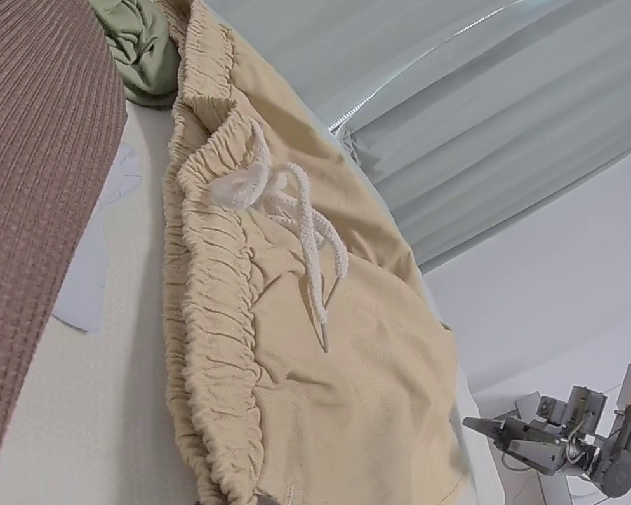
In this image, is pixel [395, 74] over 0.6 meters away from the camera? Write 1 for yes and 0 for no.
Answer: 1
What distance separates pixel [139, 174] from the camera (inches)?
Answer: Around 5.0 inches.
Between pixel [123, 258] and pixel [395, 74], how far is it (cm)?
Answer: Around 144.3 centimeters.
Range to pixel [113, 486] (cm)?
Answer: Around 5.0 centimeters.
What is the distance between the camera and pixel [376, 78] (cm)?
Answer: Around 128.5 centimeters.
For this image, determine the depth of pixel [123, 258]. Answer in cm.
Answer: Around 9.4 centimeters.
